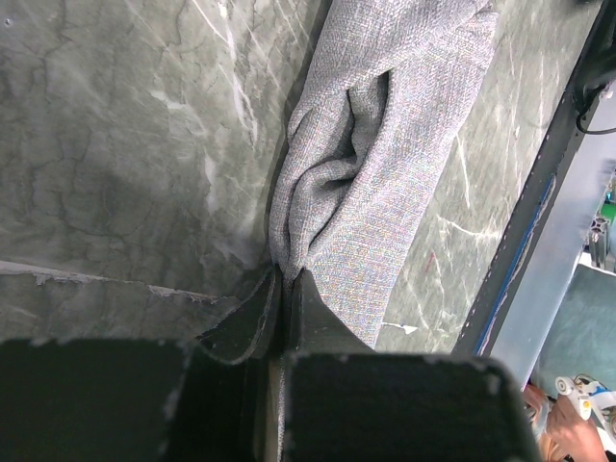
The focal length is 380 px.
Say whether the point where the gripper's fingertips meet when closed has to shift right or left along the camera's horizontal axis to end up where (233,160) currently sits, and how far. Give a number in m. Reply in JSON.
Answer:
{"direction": "left", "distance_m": 0.018}

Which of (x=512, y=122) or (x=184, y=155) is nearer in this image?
(x=184, y=155)

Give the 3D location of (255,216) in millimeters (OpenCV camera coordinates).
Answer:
(-19, -6, 138)

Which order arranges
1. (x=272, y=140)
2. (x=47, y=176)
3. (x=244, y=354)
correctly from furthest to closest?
(x=272, y=140) > (x=47, y=176) > (x=244, y=354)

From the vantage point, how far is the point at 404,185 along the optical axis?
156 millimetres

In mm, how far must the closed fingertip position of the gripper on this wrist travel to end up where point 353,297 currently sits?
34

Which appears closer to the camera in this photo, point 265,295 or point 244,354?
point 244,354

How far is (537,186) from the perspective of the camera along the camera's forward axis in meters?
0.377

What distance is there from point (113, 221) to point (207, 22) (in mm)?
61

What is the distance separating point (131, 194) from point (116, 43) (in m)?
0.038

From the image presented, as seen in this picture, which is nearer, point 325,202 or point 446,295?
point 325,202

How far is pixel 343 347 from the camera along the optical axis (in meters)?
0.076

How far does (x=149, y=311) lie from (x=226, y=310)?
1.19 inches

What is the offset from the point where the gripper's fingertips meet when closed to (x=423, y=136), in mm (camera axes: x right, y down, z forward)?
(52, -57, 1)

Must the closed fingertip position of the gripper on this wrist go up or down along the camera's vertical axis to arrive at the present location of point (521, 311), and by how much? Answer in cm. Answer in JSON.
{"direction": "down", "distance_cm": 8.6}

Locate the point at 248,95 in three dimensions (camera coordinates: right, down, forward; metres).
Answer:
(-0.019, -0.044, 0.120)

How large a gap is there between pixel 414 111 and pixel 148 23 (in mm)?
97

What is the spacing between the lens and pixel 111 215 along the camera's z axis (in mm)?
102

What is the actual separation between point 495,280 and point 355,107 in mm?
310

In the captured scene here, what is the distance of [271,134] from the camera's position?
132 millimetres

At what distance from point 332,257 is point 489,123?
17.4 cm

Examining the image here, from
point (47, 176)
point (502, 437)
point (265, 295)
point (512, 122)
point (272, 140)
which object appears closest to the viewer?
point (502, 437)

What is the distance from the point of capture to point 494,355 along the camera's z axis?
0.461 metres

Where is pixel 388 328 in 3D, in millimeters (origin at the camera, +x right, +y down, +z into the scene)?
(53, 62, 243)

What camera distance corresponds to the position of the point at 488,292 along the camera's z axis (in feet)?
1.220

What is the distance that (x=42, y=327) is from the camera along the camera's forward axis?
9.9cm

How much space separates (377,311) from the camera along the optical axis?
0.180 meters
